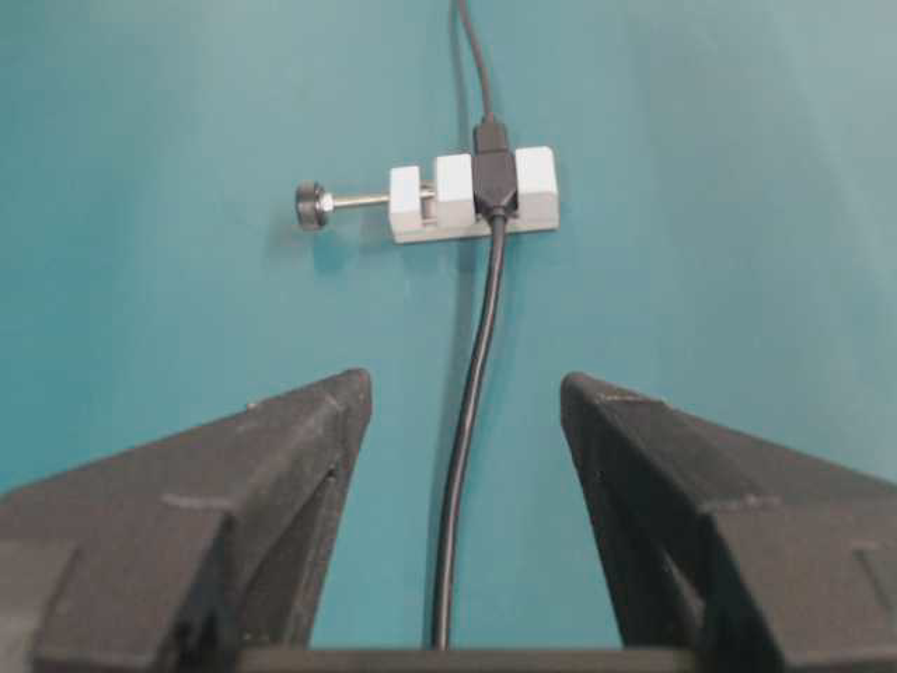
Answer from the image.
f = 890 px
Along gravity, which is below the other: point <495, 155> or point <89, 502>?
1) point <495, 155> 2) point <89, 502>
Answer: 1
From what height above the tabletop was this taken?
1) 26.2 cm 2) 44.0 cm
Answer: 1
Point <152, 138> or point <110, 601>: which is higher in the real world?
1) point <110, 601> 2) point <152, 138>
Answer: 1
